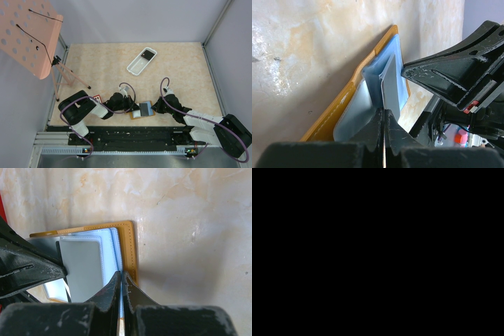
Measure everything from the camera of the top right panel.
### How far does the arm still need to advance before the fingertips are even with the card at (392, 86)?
Around 3.0 centimeters.

